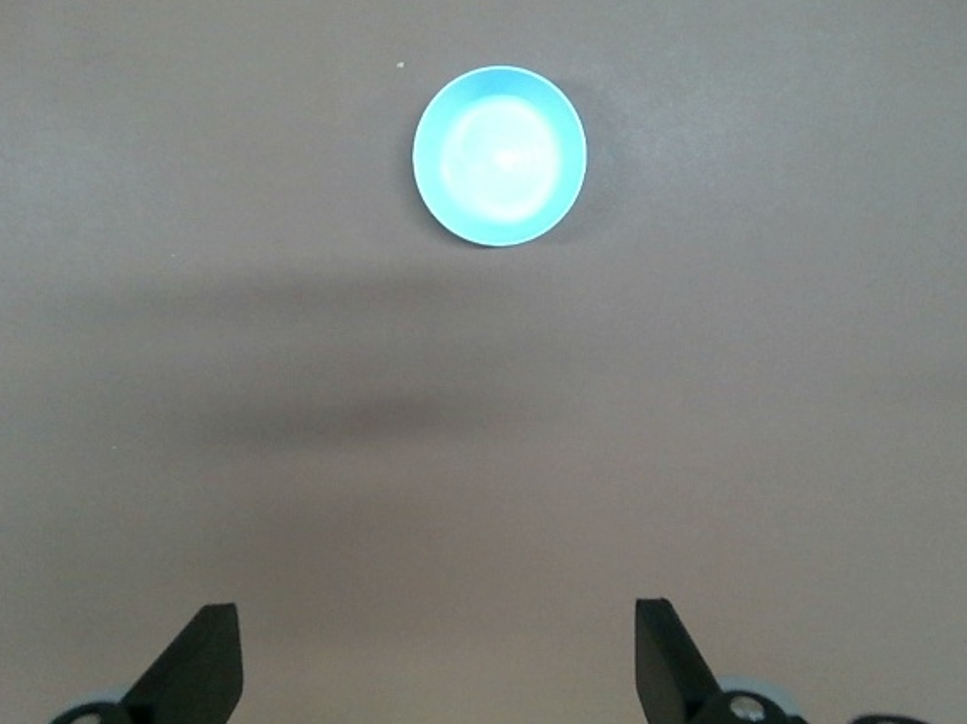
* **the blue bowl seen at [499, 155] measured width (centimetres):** 12.6
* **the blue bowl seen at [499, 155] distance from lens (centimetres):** 49.3
